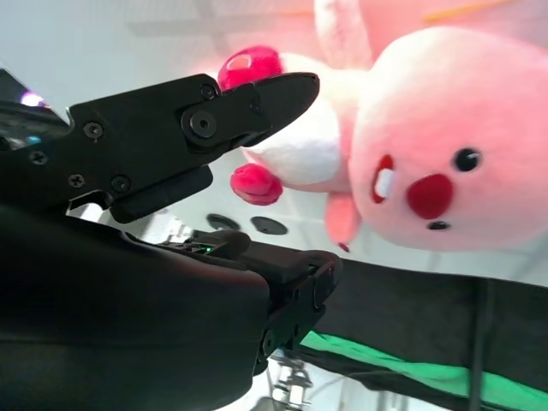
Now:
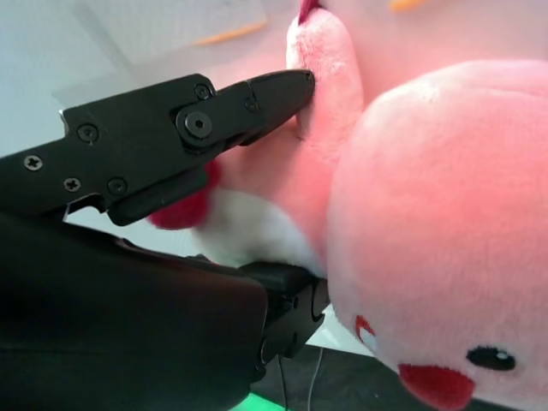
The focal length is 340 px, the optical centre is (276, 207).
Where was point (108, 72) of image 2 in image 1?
[196, 20]
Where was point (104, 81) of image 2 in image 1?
[189, 26]
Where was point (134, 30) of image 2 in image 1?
out of view
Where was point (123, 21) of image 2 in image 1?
out of view
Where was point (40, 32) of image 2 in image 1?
out of view
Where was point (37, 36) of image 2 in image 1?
out of view
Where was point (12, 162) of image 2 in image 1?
on the gripper
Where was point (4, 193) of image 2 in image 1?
on the gripper
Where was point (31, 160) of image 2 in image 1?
on the gripper
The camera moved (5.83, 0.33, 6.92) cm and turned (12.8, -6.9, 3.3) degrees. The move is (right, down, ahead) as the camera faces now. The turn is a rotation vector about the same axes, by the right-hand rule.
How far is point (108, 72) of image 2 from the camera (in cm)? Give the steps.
Match in image 1: (196, 20)
Lens distortion: small
With the camera's turn undone = (196, 20) rotated by (-12.8, 6.9, -3.3) degrees = (236, 115)
Shift in x = 236 - 108 = 128 px
Pixels from centre = 236 - 276 = -40 px
Depth = (focal length · move right - pixels from centre · move ahead) / shift = (340 · 5.83 - (-40) · 6.92) / 128 = (1982.2 - (-276.8)) / 128 = 2259 / 128 = 17.6 cm
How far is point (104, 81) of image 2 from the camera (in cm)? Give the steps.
Match in image 1: (189, 26)
Lens distortion: small
With the camera's turn undone = (189, 26) rotated by (-12.8, 6.9, -3.3) degrees = (230, 121)
Shift in x = 230 - 104 = 126 px
Pixels from centre = 230 - 276 = -46 px
Depth = (focal length · move right - pixels from centre · move ahead) / shift = (340 · 5.83 - (-46) · 6.92) / 126 = (1982.2 - (-318.32)) / 126 = 2300.52 / 126 = 18.3 cm
